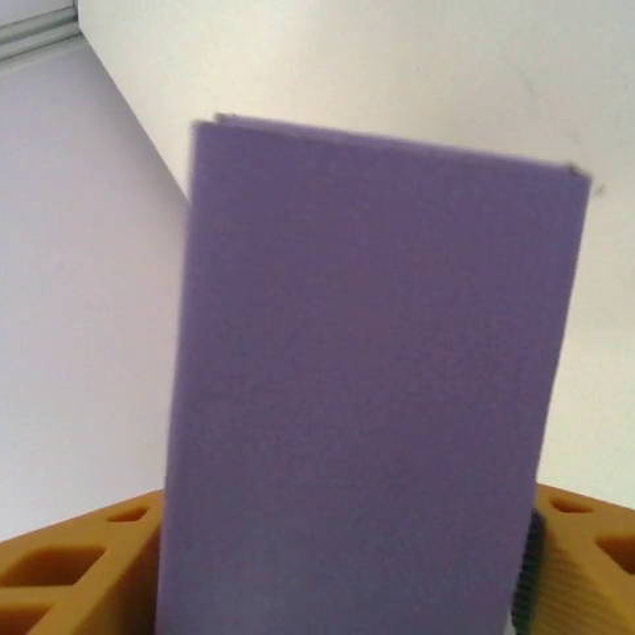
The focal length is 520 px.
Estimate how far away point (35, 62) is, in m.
0.743
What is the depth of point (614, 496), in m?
0.352
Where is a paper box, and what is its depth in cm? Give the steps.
Location: (361, 397)
Edges: (176, 374), (548, 404)
Apparent size = sqrt((548 - 176)^2 + (404 - 374)^2) = 373 px
Real size: about 4.4 cm
Distance = focal length * real size / apparent size = 520 * 4.4 / 373 = 6.1 cm
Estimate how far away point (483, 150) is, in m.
0.282
